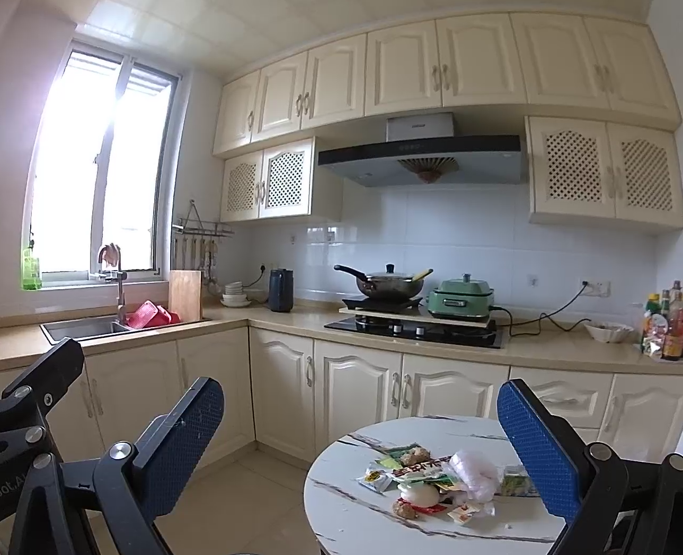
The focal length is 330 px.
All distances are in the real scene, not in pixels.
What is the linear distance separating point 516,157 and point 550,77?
1.411ft

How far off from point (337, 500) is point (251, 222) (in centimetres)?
177.4

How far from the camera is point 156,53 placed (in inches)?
55.35

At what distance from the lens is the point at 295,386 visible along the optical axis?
1.421 m

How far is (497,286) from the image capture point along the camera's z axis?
1.487m

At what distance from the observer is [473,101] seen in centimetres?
113.3

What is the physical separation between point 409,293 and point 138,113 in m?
1.875

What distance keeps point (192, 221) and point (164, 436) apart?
1.966 metres

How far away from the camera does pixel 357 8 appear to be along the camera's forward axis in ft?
3.995

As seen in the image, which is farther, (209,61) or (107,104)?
(209,61)

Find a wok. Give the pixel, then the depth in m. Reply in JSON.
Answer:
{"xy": [389, 284], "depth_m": 1.377}

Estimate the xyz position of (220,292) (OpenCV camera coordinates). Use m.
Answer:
(-0.771, 0.092, 1.979)

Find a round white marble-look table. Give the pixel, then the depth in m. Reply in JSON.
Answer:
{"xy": [362, 525], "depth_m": 0.381}

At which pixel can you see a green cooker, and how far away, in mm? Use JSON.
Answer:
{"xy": [463, 297], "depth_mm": 1152}

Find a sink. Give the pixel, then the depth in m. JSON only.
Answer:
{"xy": [81, 329], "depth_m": 1.092}

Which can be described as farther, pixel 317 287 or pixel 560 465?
pixel 317 287

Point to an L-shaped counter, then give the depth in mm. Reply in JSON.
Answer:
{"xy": [548, 345], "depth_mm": 1085}

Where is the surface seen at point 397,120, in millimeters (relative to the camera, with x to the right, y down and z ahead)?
(242, -710, 1340)

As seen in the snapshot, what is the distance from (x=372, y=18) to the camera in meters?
1.296

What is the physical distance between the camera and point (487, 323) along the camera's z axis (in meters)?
1.151

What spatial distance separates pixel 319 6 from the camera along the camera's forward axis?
1205 mm

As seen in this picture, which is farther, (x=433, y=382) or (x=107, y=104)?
(x=107, y=104)
